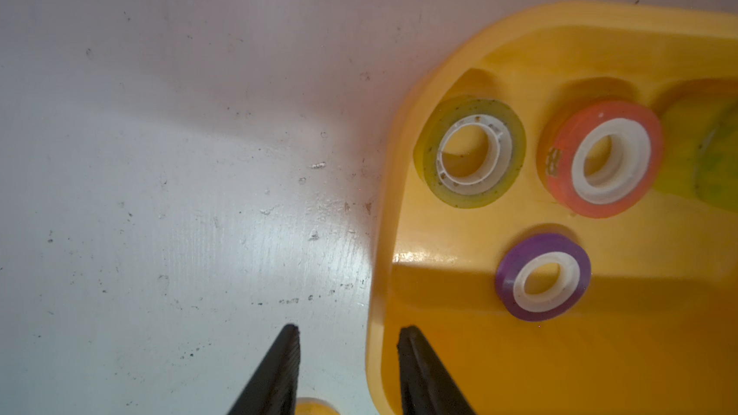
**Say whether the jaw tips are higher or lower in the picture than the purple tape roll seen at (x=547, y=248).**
Lower.

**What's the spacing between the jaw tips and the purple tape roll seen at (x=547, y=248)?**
13.3 centimetres.

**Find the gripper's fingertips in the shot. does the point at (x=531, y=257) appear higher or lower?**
Higher.

